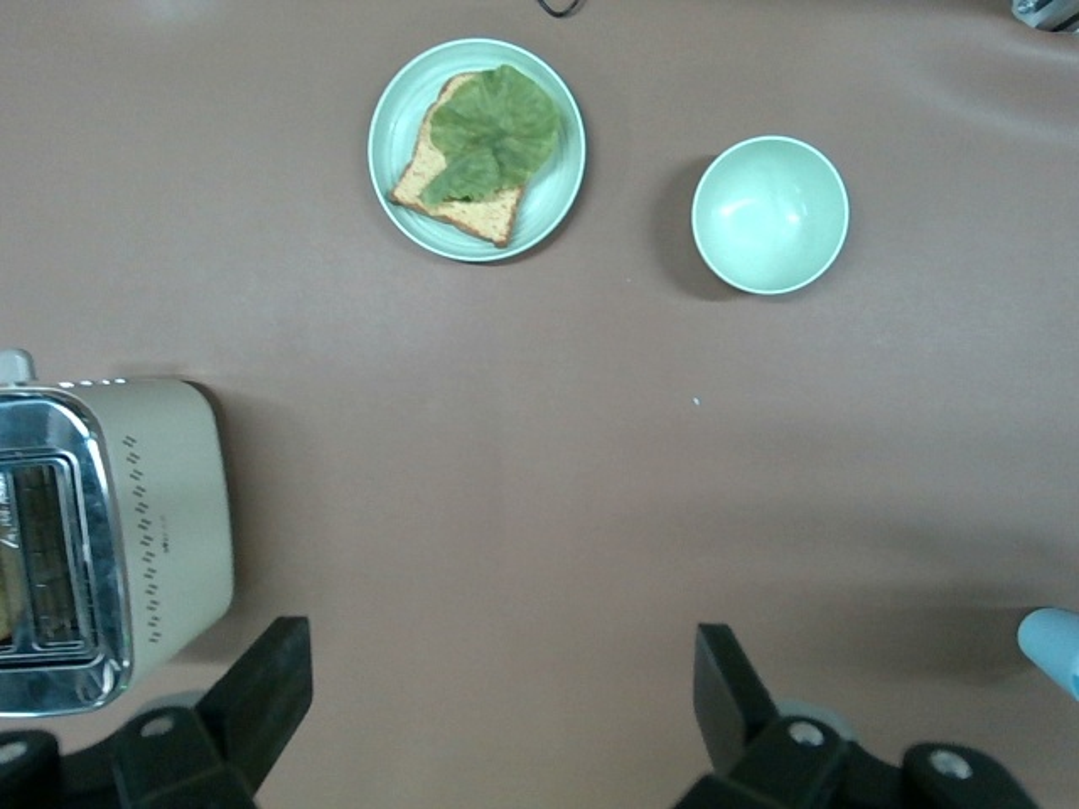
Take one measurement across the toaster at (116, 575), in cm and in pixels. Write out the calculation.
Actual size ≈ 25.4 cm
Edge pixels: (116, 378), (116, 696)
Size in pixels = 696 - 378 = 318 px
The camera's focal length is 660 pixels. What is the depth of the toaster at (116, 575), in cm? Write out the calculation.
Distance = focal length × actual size / size in pixels = 660 × 25.4 / 318 = 52.7 cm
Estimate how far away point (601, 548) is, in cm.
64.8
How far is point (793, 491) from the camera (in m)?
0.637
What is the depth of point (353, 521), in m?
0.652
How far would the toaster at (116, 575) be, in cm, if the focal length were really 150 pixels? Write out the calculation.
Distance = focal length × actual size / size in pixels = 150 × 25.4 / 318 = 12.0 cm
